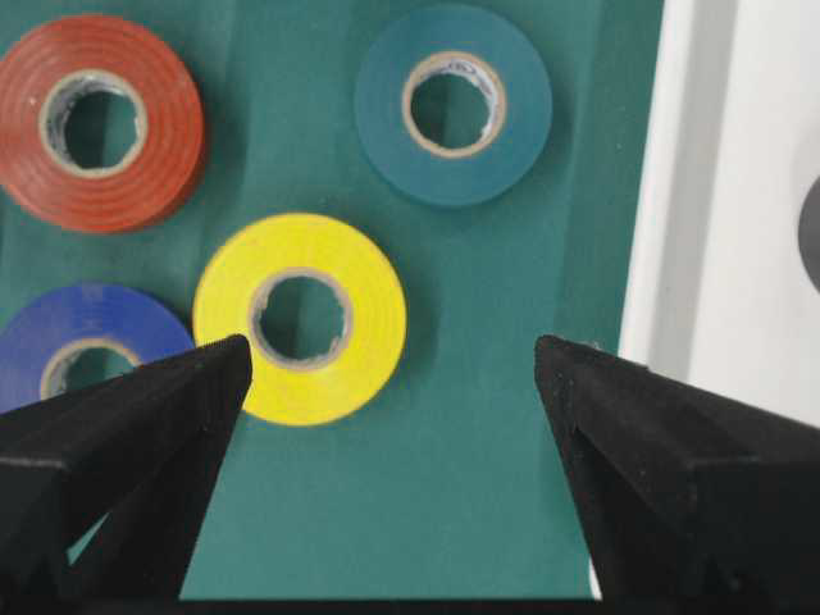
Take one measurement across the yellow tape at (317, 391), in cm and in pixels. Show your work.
Real span ≈ 7.3 cm
Edge pixels: (242, 231), (364, 402)
Span in the image = sqrt((364 - 242)^2 + (402 - 231)^2) = 210 px
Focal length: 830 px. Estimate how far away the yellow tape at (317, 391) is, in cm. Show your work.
Distance = focal length * real span / span in the image = 830 * 7.3 / 210 = 28.9 cm
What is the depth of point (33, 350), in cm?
28.5
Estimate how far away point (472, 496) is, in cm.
31.7
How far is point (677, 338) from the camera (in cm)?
31.4
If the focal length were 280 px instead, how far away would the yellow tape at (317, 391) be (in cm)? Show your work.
Distance = focal length * real span / span in the image = 280 * 7.3 / 210 = 9.7 cm
